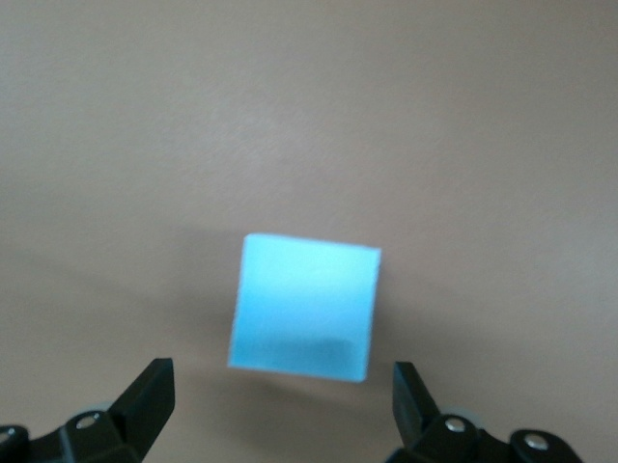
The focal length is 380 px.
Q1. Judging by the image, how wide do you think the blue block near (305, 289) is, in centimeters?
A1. 5.9 cm.

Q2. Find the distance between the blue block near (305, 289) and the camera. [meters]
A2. 0.162 m.

